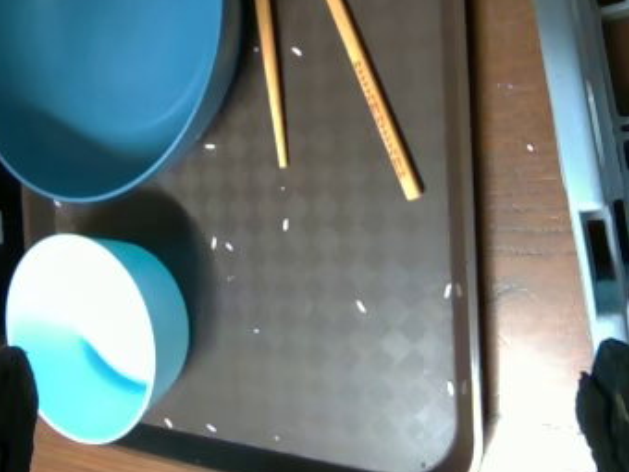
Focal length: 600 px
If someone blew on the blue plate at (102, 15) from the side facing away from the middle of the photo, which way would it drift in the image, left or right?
Right

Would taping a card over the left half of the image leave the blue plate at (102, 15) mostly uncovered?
No

